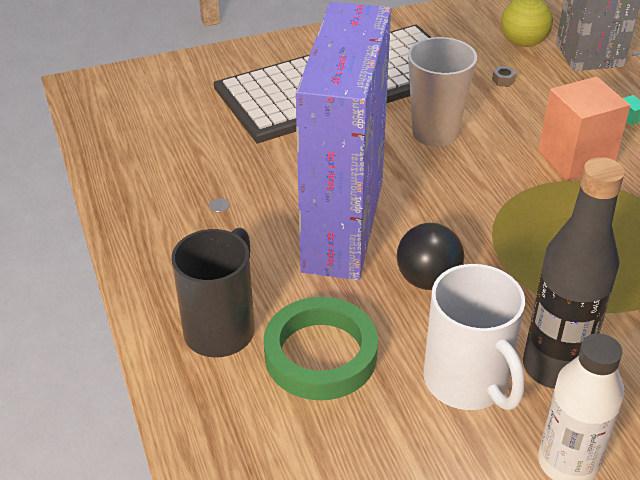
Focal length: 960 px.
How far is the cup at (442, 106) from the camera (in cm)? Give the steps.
Actual span ≈ 12.4 cm
Edge pixels: (442, 37), (442, 145)
Span in the image = 145 - 37 = 108 px
Depth = focal length * actual span / span in the image = 960 * 12.4 / 108 = 110.2 cm
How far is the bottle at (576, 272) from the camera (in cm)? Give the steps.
Actual span ≈ 5.7 cm
Edge pixels: (543, 265), (614, 280)
Span in the image = sqrt((614 - 543)^2 + (280 - 265)^2) = 73 px
Depth = focal length * actual span / span in the image = 960 * 5.7 / 73 = 75.0 cm
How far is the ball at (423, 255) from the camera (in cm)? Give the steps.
Actual span ≈ 6.3 cm
Edge pixels: (402, 273), (453, 233)
Span in the image = sqrt((453 - 402)^2 + (273 - 233)^2) = 65 px
Depth = focal length * actual span / span in the image = 960 * 6.3 / 65 = 93.0 cm
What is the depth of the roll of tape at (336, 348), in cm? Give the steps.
Actual span ≈ 10.3 cm
Edge pixels: (264, 348), (377, 348)
Span in the image = 377 - 264 = 113 px
Depth = focal length * actual span / span in the image = 960 * 10.3 / 113 = 87.5 cm
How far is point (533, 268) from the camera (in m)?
0.972
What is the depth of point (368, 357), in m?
0.866
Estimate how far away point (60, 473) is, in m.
1.672
